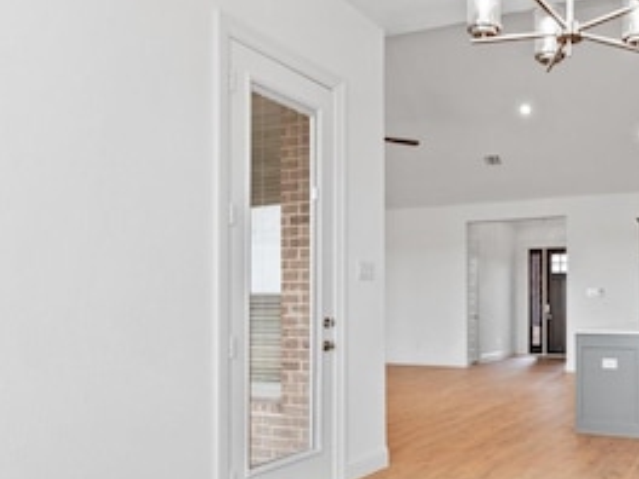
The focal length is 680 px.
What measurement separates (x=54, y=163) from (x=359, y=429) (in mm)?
2316

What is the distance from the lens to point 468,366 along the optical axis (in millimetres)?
10885

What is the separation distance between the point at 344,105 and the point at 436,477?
2319 mm

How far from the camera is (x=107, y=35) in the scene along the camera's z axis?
293 centimetres

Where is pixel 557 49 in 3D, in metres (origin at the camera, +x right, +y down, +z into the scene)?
(1.10, -0.87, 3.09)

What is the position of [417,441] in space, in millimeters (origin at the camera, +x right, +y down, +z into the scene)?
(776, 1595, 5224)

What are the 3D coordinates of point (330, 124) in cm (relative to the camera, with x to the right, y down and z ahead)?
(10, -64, 410)

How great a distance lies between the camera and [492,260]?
12489 mm

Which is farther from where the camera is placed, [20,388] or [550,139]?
[550,139]

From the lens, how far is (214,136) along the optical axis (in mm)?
3309

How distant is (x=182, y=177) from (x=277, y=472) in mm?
1535

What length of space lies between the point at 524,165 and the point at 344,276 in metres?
6.46

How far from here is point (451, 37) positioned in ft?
26.0

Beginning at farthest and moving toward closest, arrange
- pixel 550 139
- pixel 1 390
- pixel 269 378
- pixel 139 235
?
1. pixel 550 139
2. pixel 269 378
3. pixel 139 235
4. pixel 1 390

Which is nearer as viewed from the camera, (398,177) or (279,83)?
(279,83)

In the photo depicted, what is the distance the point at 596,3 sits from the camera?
6.50 metres

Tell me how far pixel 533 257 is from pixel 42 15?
39.2 feet

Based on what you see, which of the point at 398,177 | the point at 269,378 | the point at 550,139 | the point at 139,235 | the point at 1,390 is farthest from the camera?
the point at 398,177

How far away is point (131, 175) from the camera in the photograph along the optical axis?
2.96 m

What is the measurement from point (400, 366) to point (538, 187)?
375cm

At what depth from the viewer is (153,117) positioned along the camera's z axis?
3075 mm

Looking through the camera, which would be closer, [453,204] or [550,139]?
[550,139]

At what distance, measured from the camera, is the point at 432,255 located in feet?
37.7
